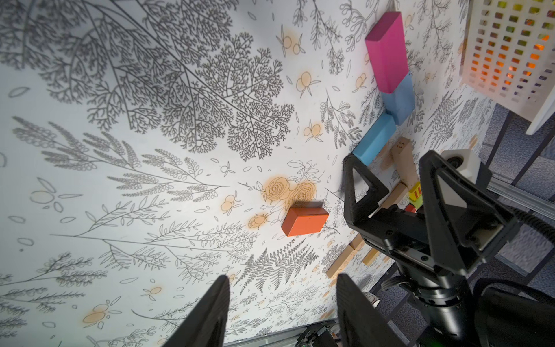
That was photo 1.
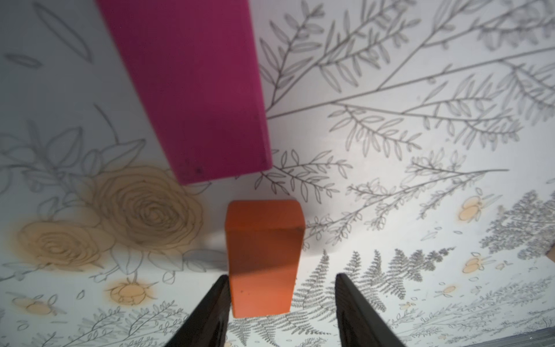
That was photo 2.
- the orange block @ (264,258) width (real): 1.2 inches
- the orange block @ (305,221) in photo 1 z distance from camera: 9.0 inches
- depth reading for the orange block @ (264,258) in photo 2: 3.2 inches
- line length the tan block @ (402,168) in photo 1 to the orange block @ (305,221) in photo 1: 8.0 inches
